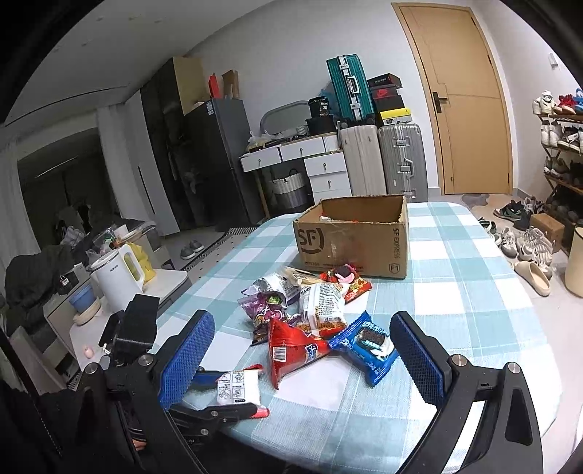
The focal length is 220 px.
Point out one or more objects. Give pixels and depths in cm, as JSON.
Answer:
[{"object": "white kettle", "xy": [117, 277], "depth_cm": 57.5}]

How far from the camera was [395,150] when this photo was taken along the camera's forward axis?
58.45 inches

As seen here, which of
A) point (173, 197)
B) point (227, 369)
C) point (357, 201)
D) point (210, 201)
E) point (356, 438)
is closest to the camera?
point (356, 438)

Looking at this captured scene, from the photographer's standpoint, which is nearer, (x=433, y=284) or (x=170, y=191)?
(x=433, y=284)

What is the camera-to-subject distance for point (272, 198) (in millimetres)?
2282

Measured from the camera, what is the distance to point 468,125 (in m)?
1.46

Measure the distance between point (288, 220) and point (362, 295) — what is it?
1.618 ft

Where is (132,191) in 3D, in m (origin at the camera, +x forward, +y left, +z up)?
(2.653, 2.639, 0.956)

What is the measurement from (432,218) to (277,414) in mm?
559

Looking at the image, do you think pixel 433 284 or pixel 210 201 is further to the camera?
pixel 210 201

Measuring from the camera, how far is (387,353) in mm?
210

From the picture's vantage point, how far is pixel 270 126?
6.935ft

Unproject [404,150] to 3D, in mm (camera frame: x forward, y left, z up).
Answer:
(1453, -788, 781)

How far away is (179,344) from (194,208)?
2.89 metres

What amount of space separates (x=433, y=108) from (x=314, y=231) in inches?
85.16

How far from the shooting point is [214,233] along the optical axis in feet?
8.16

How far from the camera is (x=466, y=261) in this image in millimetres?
332

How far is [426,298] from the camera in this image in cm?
29.4
